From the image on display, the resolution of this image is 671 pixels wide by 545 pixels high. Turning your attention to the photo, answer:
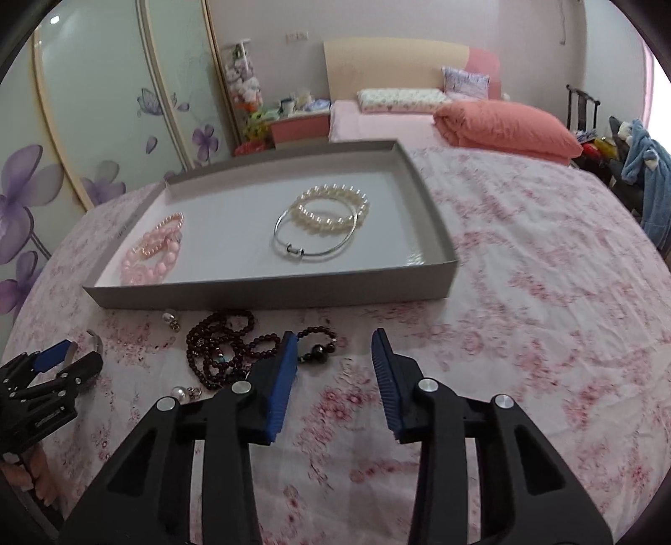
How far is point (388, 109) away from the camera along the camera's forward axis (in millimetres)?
1402

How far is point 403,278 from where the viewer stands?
139 mm

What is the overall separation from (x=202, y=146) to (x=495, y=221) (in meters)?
1.85

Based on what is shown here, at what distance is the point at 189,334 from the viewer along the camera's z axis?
0.499ft

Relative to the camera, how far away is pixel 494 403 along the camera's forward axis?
6.3cm

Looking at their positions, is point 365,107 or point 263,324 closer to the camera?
point 263,324

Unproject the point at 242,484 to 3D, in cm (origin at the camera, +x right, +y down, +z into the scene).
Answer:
(-2.1, 4.9, 4.1)

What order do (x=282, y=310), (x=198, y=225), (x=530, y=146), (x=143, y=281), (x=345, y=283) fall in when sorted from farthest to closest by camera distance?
(x=530, y=146) → (x=198, y=225) → (x=143, y=281) → (x=282, y=310) → (x=345, y=283)

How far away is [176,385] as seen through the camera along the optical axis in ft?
0.44

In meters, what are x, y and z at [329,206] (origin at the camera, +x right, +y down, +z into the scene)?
(-0.005, -0.060, 0.234)

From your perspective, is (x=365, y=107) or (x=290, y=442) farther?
(x=365, y=107)

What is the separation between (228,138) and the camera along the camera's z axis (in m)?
1.83

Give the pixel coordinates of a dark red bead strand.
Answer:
(222, 347)

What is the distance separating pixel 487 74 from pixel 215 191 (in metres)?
2.31

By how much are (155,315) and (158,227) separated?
0.460ft

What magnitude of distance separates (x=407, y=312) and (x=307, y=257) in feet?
0.28

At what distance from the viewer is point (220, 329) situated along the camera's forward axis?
155 mm

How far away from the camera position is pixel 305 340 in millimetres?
150
